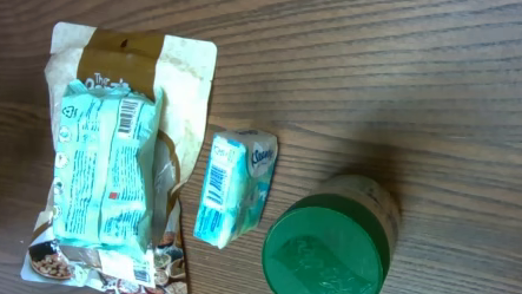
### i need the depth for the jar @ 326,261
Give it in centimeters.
Approximately 19.4 cm

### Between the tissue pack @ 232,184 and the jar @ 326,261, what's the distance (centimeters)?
Approximately 8.2 cm

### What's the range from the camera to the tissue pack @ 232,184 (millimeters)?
Approximately 239 mm

